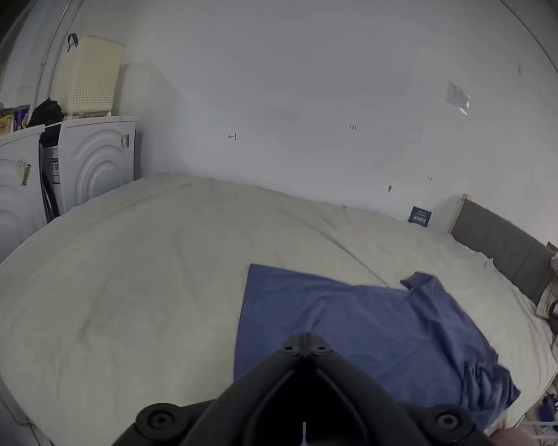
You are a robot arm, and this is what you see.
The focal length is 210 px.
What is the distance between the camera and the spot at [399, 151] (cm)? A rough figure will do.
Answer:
about 107 cm
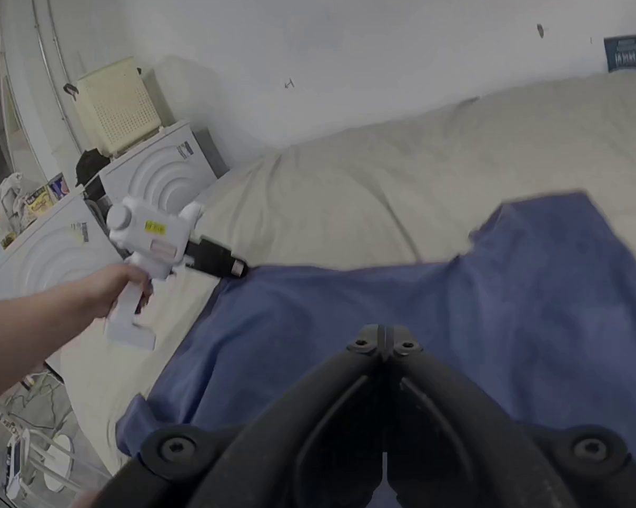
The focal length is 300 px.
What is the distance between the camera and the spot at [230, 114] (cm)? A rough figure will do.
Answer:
about 136 cm
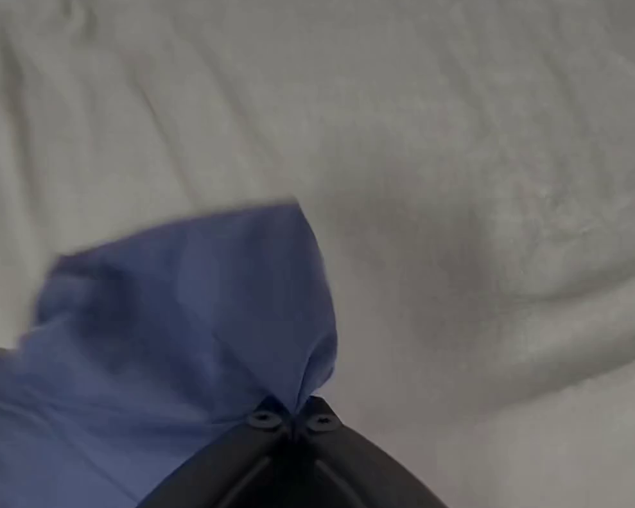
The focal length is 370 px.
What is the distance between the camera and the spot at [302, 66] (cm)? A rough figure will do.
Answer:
about 23 cm
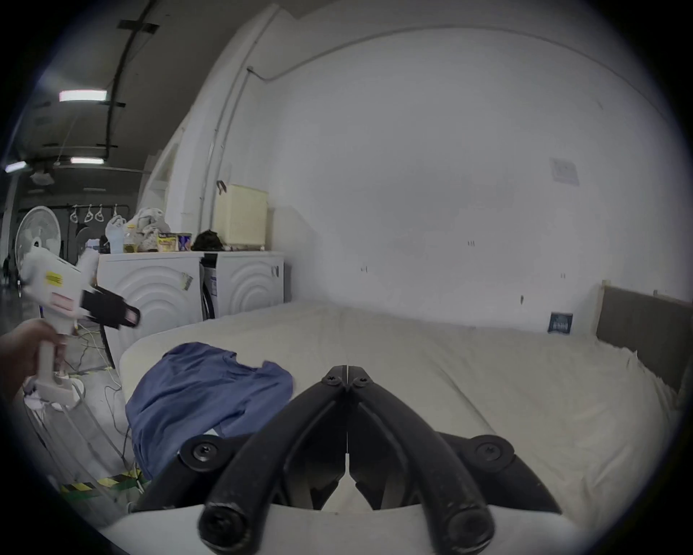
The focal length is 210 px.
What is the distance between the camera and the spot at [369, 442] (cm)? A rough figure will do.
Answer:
about 7 cm
